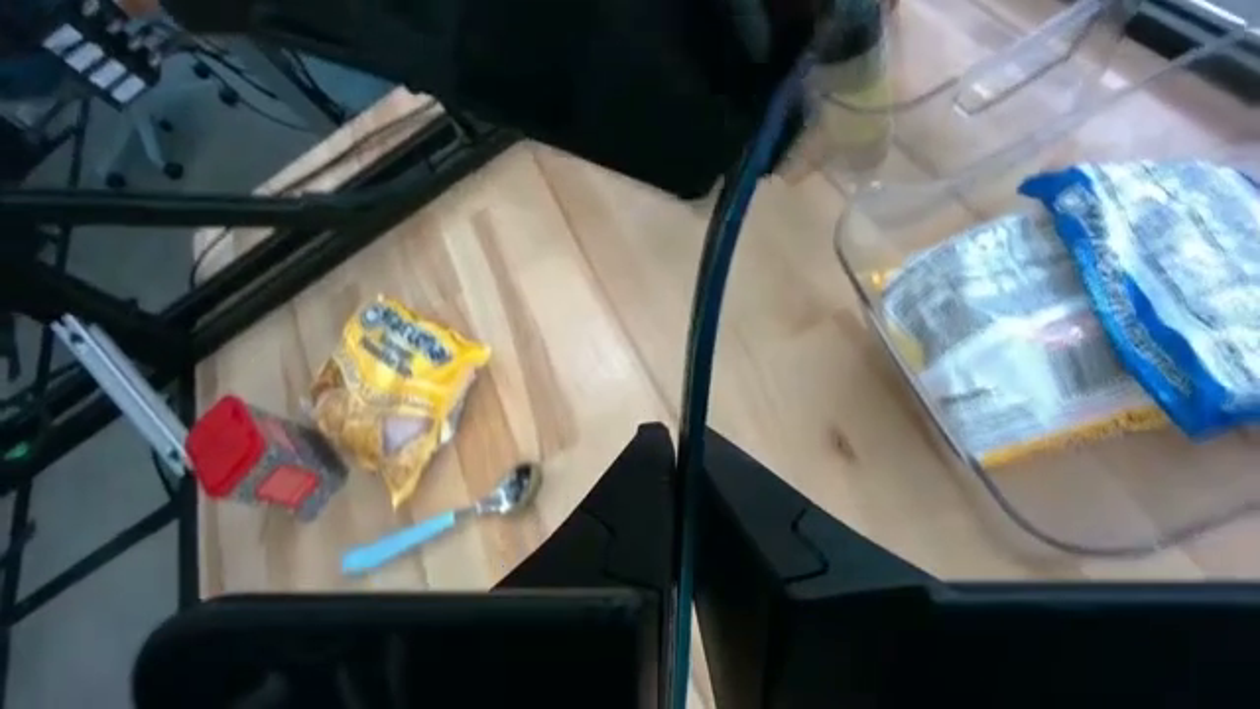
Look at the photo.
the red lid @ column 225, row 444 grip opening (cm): 4.7
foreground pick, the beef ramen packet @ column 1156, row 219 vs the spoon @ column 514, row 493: beef ramen packet
